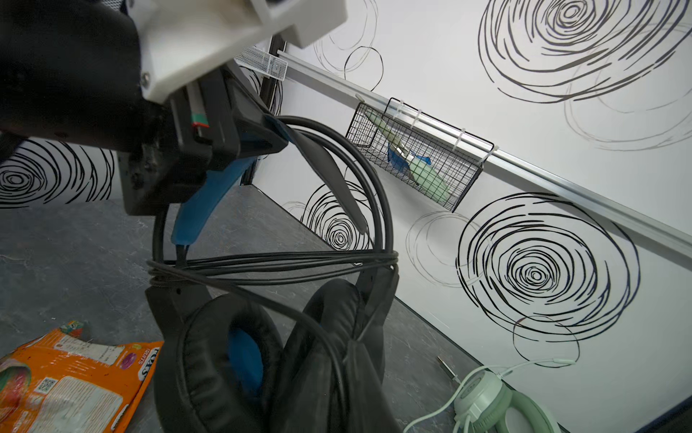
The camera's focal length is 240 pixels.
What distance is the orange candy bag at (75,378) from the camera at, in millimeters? 254
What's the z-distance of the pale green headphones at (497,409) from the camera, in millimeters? 394
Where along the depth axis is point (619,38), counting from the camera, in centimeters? 42.3
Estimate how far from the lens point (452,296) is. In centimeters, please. 64.5
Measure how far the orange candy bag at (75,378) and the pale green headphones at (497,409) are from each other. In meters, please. 0.573
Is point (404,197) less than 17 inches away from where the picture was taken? no
